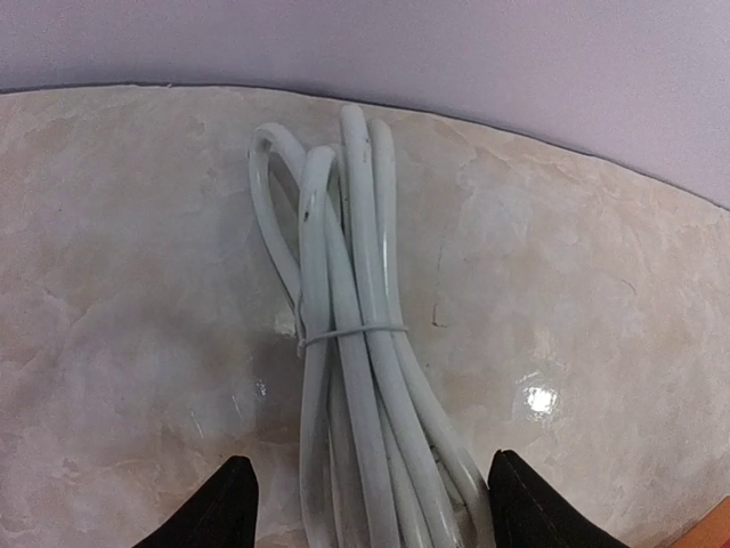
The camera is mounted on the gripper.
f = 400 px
> camera to the spot at pixel [454, 192] distance pls
~16.2 cm
> Give me the range from the camera to the spot at pixel [341, 440].
~8.8 cm
> Length of the straight line joining the spot at pixel [530, 113] and the spot at pixel [321, 115]?
~9.7 cm
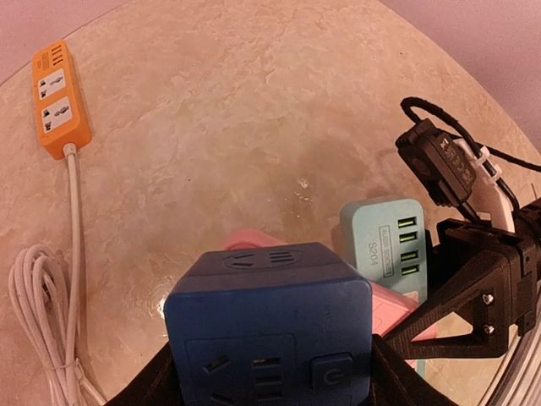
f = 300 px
> camera to the spot at pixel [188, 129] distance pls
~28.2 cm
> Give me the range from the camera to the spot at pixel [323, 307].
~7.5 cm
> Length of the straight line joining the spot at pixel [323, 307] and the spot at pixel [440, 58]?
~49.5 cm
